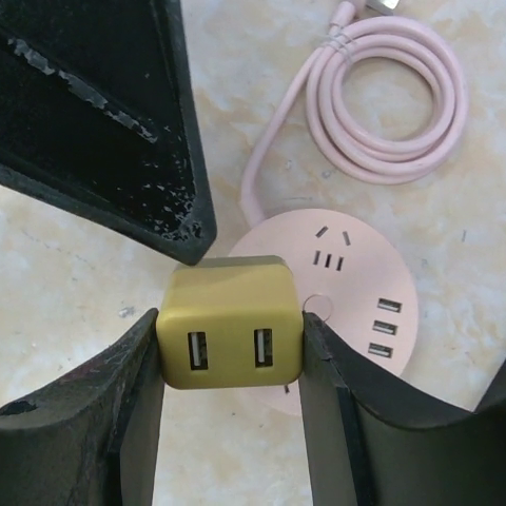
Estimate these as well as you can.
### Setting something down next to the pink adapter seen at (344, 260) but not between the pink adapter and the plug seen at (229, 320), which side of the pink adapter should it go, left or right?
Right.

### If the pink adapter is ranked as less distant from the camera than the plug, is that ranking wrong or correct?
Wrong.

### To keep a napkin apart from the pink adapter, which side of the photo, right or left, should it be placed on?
Left.

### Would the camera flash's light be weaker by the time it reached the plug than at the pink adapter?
No.

